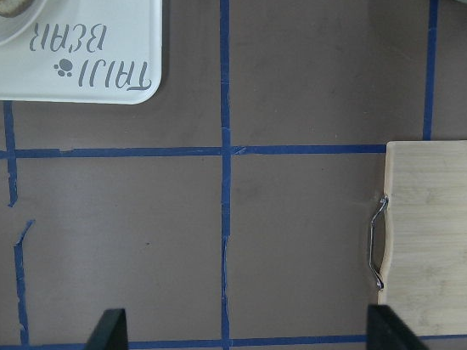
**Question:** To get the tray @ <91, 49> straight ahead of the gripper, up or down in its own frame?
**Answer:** Up

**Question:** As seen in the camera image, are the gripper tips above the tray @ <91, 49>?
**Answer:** No

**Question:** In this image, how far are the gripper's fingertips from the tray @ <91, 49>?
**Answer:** Approximately 36.6 cm

